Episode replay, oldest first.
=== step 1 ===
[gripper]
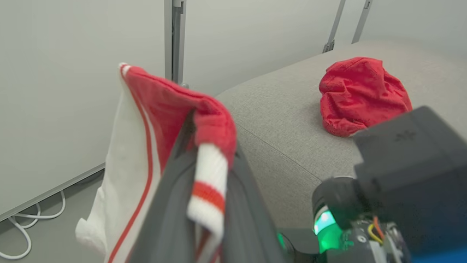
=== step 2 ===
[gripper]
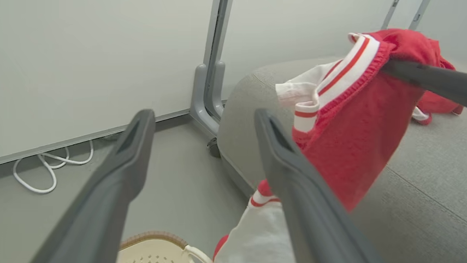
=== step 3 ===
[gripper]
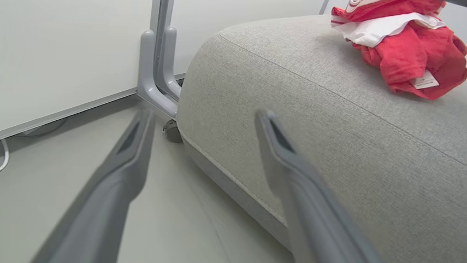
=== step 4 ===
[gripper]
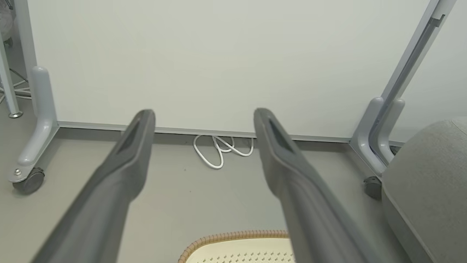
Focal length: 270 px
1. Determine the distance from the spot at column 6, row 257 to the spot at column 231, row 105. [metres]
0.598 m or so.
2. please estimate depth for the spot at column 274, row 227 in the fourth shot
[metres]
Looks like 0.683 m.
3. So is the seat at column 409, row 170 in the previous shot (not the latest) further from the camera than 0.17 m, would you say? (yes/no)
yes
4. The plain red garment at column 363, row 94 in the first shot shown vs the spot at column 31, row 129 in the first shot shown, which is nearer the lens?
Pretty sure it's the plain red garment at column 363, row 94 in the first shot shown.
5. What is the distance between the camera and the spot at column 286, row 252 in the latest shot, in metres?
Estimated at 0.513 m.
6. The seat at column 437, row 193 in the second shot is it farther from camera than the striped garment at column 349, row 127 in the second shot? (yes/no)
yes
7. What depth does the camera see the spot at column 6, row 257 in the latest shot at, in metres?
The spot at column 6, row 257 in the latest shot sits about 0.496 m away.
